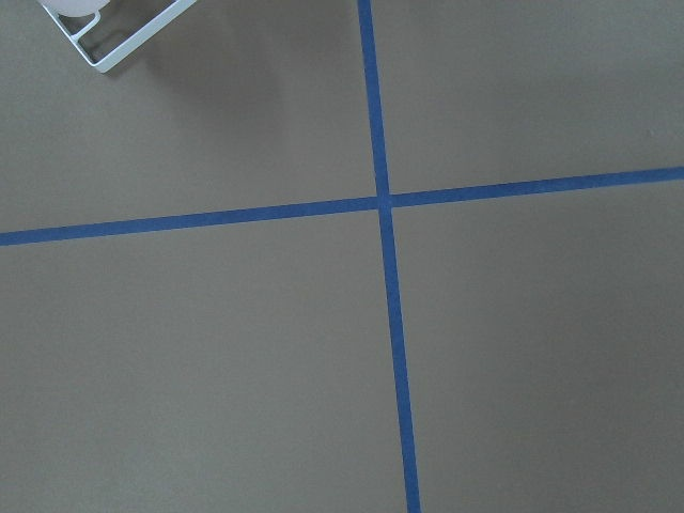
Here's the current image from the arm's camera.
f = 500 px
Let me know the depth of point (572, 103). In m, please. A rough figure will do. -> About 0.38 metres.
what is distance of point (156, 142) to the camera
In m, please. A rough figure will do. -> About 0.38 metres.
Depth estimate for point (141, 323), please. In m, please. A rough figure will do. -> About 0.38 metres.
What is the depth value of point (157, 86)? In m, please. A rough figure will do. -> About 0.38 metres.
